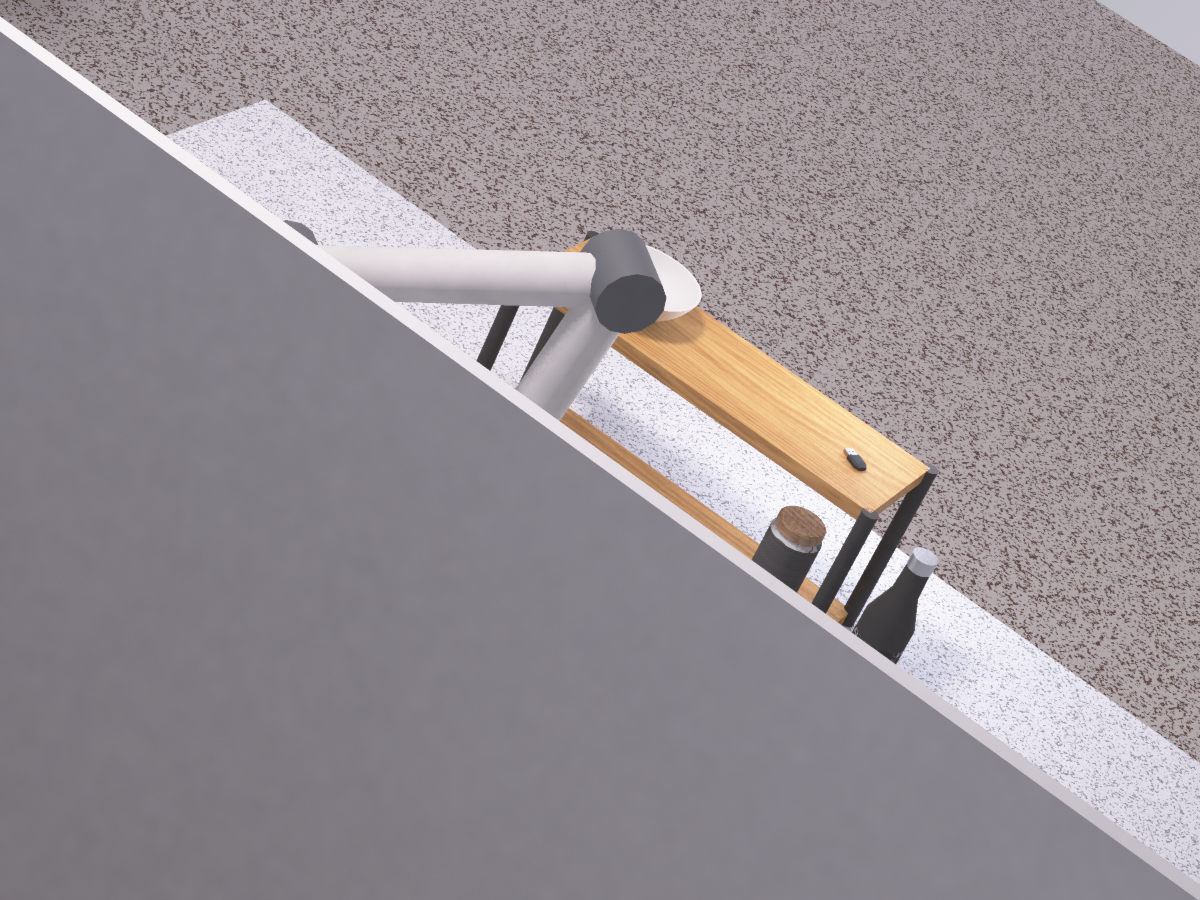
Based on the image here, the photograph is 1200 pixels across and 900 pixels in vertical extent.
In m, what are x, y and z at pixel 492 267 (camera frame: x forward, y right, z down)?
(3.388, -0.116, -0.197)

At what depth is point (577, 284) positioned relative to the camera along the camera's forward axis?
337.2 cm

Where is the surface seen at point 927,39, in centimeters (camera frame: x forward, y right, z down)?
(715.1, 74.8, -93.7)

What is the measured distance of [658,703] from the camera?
273.6cm

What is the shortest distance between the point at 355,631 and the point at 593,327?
0.621m

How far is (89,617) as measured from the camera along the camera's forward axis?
3063 millimetres

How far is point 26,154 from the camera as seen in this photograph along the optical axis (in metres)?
2.918

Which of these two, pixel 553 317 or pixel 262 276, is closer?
pixel 262 276

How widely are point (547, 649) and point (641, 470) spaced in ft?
3.205

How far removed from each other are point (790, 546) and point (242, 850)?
0.784 meters

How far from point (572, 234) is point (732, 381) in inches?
90.15

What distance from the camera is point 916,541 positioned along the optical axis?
5.407 m

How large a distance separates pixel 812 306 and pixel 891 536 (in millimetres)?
2363

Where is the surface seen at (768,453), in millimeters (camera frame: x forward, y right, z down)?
(3478, 187, 4)

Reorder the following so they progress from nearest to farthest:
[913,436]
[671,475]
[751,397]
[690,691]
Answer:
1. [690,691]
2. [751,397]
3. [671,475]
4. [913,436]

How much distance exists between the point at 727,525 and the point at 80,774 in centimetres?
91.8

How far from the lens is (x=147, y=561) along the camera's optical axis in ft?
9.841

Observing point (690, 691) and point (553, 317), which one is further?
point (553, 317)

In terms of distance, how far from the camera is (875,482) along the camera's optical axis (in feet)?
11.450

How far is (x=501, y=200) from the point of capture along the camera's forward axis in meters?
5.805

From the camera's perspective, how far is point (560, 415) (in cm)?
345.8

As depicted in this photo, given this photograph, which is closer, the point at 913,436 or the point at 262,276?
the point at 262,276

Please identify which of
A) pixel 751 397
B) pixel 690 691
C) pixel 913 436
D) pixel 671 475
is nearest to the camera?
pixel 690 691
